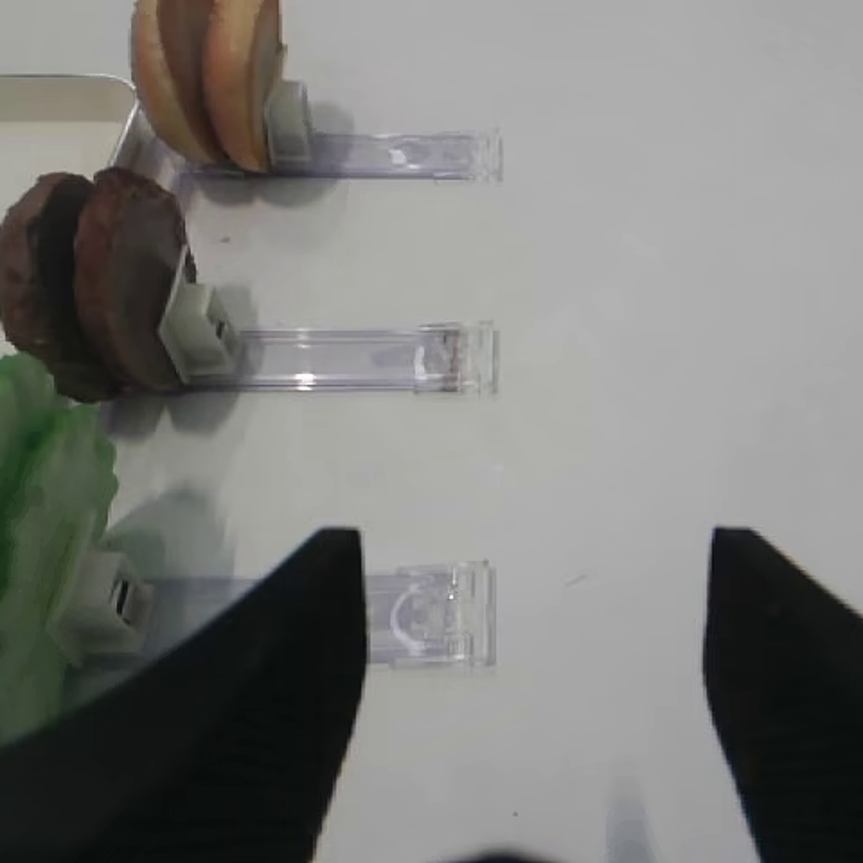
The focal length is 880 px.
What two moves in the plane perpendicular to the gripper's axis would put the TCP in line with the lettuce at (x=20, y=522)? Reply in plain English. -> In the tool frame, pointing the fingers straight at the lettuce at (x=20, y=522) calls for a shift of 14.2 centimetres to the left and 5.3 centimetres down.
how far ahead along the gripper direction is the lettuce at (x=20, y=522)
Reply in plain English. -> Measured along the approach axis, the fingertips are short of the lettuce at (x=20, y=522) by 11.2 centimetres.
